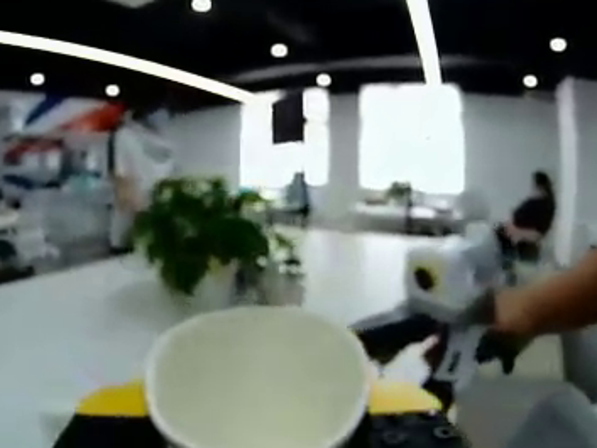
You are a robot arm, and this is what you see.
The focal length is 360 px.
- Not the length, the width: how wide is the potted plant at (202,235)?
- 29.5 centimetres.
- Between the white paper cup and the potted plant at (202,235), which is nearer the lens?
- The white paper cup.
